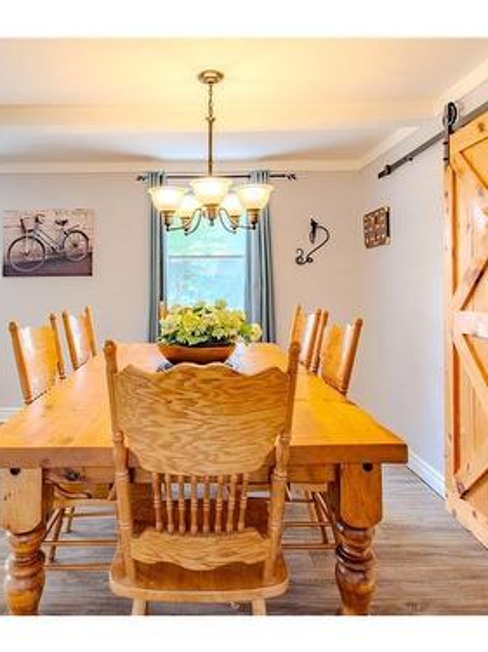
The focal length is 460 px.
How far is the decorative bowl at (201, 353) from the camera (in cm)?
199.2
